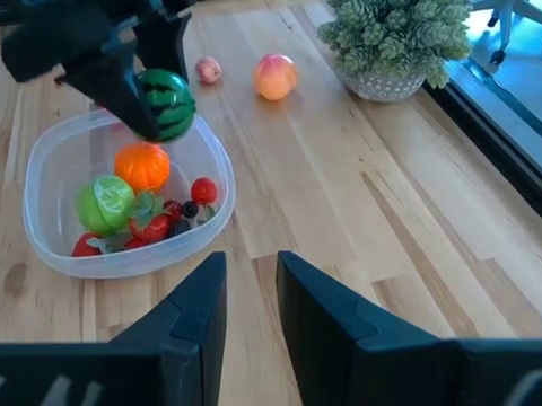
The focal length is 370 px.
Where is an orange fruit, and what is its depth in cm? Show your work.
Pixel: (142, 166)
Opposite edges: (114, 169), (169, 169)
Size in the image = 169 - 114 = 55 px
Physical size ≈ 4.8 cm
Distance = focal length * physical size / size in the image = 370 * 4.8 / 55 = 32.3 cm
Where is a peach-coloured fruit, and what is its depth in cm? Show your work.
Pixel: (274, 77)
Opposite edges: (275, 53), (275, 100)
Size in the image = 100 - 53 = 47 px
Physical size ≈ 5.3 cm
Distance = focal length * physical size / size in the image = 370 * 5.3 / 47 = 41.7 cm
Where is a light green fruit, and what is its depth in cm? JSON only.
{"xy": [104, 205], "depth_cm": 29.2}
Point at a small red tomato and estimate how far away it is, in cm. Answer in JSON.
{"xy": [204, 191], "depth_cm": 33.1}
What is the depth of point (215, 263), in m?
0.10
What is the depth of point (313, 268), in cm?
9.2
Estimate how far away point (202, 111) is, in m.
0.44
